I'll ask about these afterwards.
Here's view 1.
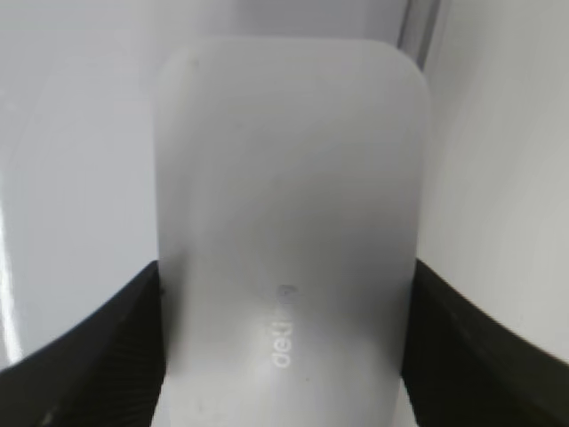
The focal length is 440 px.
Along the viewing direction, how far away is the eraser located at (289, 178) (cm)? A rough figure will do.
10cm.
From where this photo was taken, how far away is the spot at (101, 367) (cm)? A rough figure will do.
7cm.
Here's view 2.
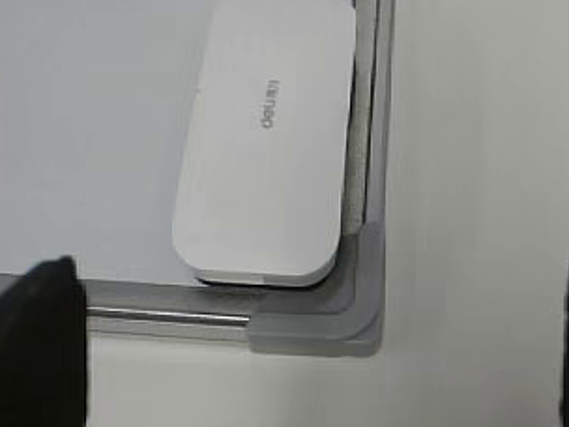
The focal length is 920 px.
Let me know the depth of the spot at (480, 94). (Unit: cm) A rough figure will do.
39cm.
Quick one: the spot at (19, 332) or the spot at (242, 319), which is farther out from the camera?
The spot at (242, 319).
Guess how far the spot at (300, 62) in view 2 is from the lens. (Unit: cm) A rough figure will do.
37cm.
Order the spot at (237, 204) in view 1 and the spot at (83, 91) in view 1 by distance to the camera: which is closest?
The spot at (237, 204) in view 1.
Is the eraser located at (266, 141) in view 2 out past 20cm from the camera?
Yes.
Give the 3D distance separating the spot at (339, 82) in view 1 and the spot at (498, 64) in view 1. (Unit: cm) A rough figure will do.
15cm.
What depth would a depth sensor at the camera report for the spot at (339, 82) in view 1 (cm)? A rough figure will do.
10cm.
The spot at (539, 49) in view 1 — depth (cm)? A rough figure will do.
20cm.
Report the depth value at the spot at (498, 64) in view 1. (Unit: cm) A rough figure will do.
21cm.
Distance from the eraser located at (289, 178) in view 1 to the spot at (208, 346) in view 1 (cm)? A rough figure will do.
5cm.
